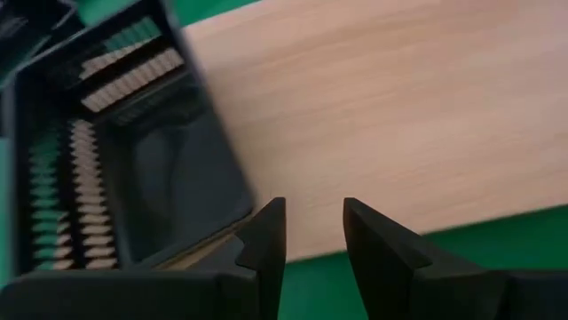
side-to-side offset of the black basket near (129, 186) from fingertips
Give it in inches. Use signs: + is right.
-4.9
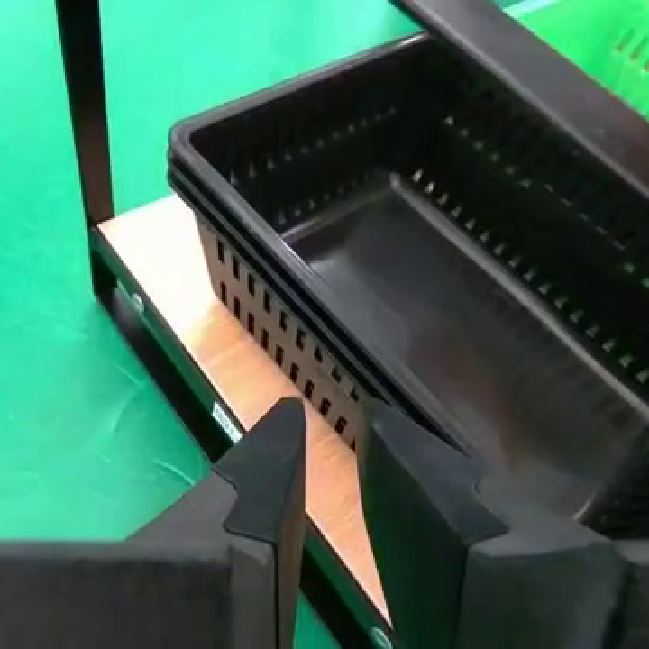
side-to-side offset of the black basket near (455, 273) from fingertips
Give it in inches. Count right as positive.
2.0
